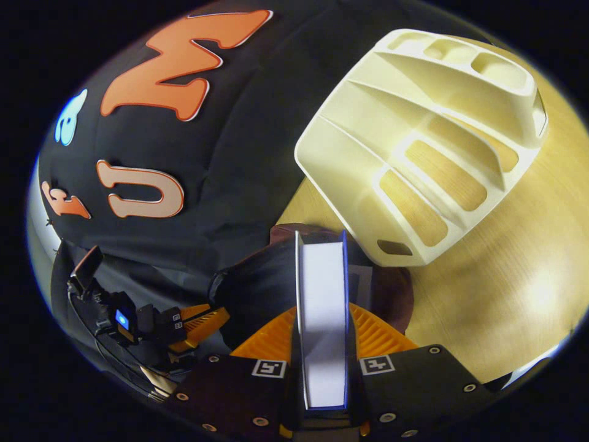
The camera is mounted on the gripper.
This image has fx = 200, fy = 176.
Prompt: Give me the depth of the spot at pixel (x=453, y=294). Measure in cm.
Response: approx. 21.1 centimeters

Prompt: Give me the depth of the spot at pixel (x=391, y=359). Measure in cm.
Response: approx. 5.6 centimeters

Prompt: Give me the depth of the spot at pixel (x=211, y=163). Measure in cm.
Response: approx. 47.5 centimeters

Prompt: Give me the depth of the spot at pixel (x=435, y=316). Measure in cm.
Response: approx. 23.0 centimeters

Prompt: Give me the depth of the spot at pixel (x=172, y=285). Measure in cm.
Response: approx. 72.6 centimeters

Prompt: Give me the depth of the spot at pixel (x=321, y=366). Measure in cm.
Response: approx. 9.1 centimeters

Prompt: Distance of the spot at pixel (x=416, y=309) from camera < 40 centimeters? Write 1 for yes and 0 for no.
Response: 1

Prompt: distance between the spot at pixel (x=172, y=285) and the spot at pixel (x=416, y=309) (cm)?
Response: approx. 90.9 centimeters

